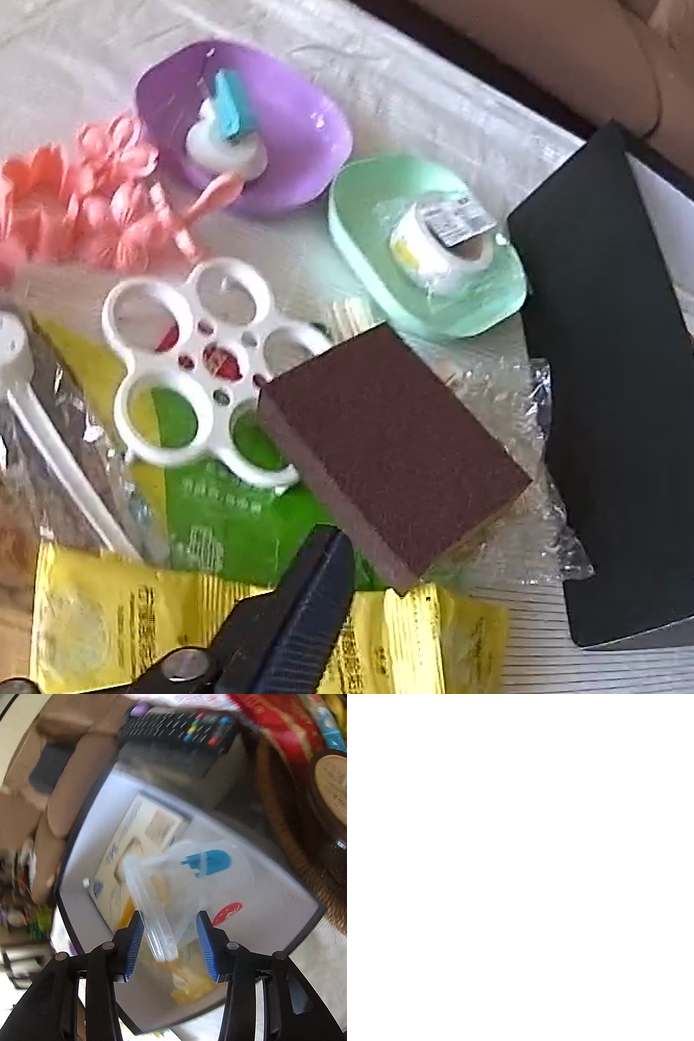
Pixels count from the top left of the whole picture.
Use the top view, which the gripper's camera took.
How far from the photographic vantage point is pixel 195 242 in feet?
1.045

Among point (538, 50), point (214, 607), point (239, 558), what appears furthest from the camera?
point (538, 50)

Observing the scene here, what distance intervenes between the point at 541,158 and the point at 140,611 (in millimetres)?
493

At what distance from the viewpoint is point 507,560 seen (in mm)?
293

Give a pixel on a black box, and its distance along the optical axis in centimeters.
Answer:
(625, 408), 30.6 centimeters

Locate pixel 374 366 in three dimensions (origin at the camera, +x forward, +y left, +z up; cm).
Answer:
(26.5, -1.1, -0.8)

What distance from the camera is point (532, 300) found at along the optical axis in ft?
1.352

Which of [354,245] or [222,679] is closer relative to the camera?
[222,679]

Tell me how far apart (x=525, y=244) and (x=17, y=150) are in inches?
13.19

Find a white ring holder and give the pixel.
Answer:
(198, 366)

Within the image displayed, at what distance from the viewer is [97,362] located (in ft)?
0.824

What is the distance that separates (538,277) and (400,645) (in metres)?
0.273

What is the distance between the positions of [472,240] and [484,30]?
2.352 ft

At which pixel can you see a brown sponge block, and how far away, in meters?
[393, 465], 0.239 meters

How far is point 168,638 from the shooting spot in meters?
0.192

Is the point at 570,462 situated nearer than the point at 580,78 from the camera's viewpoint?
Yes

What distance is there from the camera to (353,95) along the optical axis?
0.451m

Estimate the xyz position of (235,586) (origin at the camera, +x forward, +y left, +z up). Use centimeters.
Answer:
(22.1, 4.4, -8.5)

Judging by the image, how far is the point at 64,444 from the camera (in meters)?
0.227

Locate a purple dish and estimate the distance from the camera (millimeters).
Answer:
(296, 129), 389 millimeters

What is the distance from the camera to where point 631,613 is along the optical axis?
26.3 cm
